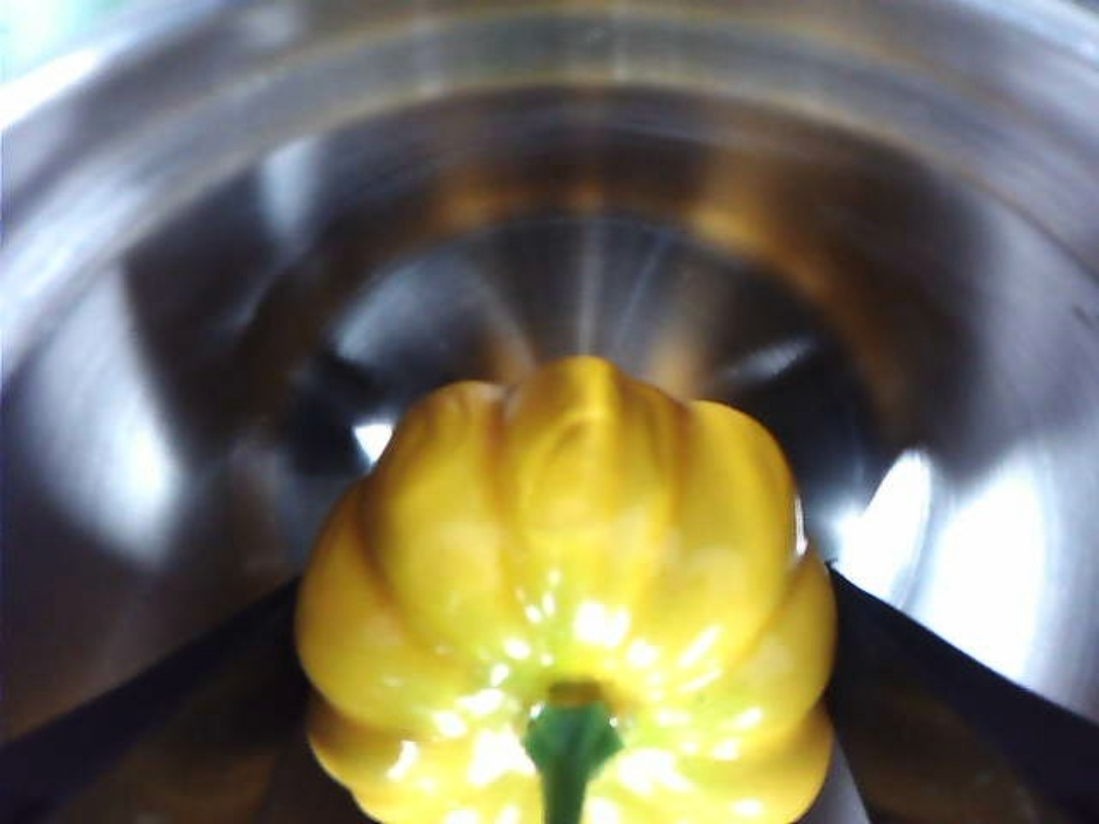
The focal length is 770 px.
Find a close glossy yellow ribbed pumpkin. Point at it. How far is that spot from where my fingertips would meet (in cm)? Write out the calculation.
Where the fingertips would meet: at (569, 595), depth ≈ 12.3 cm
Close glossy yellow ribbed pumpkin: at (567, 582), depth ≈ 9.0 cm
Ahead = object depth − fingertip depth = 9.0 − 12.3 = -3.3 cm
Right of the fingertips ≈ 0.0 cm
Down from the fingertips ≈ -0.9 cm
Straight-line distance = √(ahead² + right² + down²) = √((-3.3)² + 0.0² + (-0.9)²) = 3.4 cm
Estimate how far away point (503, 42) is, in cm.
11.3
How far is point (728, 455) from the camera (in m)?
0.103
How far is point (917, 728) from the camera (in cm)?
8.7
